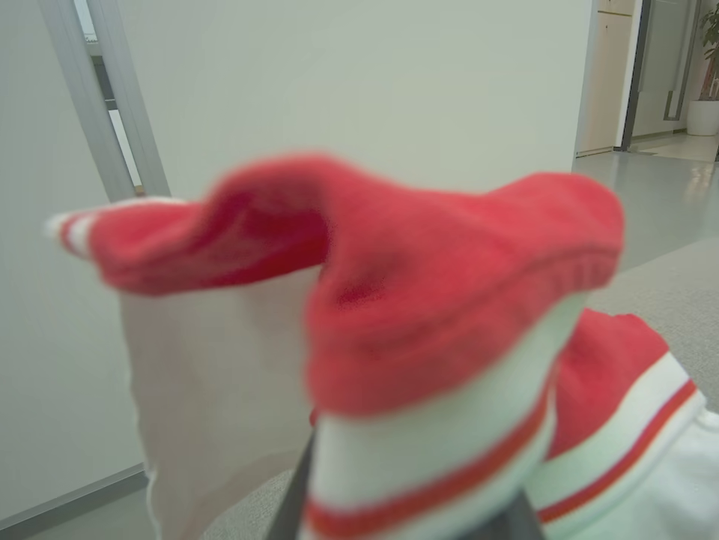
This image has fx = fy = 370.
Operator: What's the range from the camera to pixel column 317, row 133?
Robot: Roughly 65.6 cm.
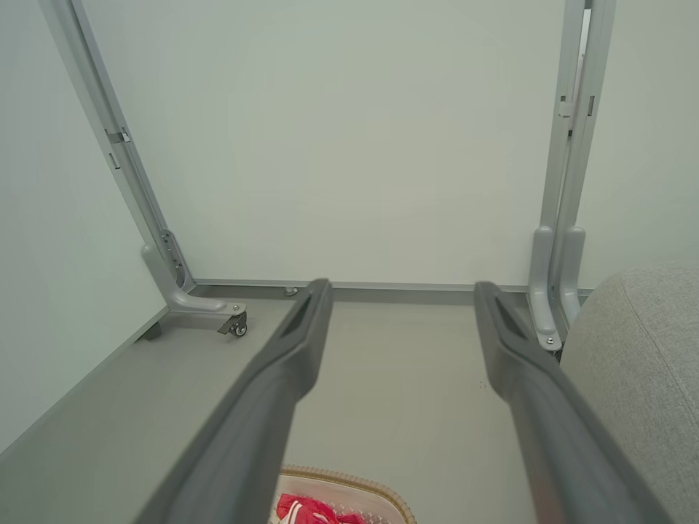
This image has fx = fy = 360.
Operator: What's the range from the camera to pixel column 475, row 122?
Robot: Roughly 68.1 cm.
